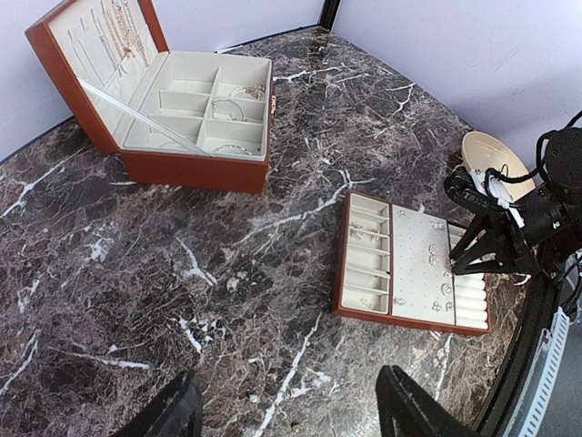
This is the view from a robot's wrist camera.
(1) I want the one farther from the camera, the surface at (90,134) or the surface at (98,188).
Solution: the surface at (98,188)
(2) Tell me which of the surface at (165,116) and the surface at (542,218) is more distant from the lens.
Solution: the surface at (165,116)
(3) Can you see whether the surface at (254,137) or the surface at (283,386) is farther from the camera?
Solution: the surface at (254,137)
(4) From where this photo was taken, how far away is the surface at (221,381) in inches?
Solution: about 10.6 in
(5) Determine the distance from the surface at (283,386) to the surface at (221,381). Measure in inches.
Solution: about 2.4 in
